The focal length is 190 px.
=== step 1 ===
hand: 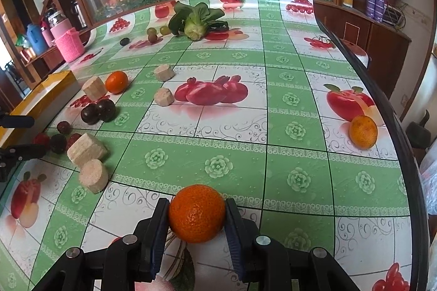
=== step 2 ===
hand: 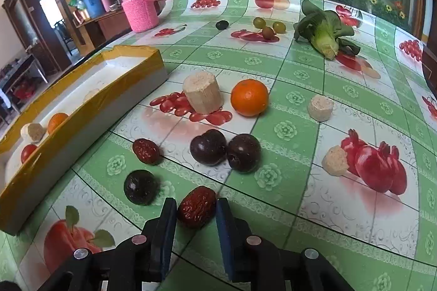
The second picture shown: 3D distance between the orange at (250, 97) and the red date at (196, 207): 98 mm
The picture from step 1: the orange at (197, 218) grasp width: 32 mm
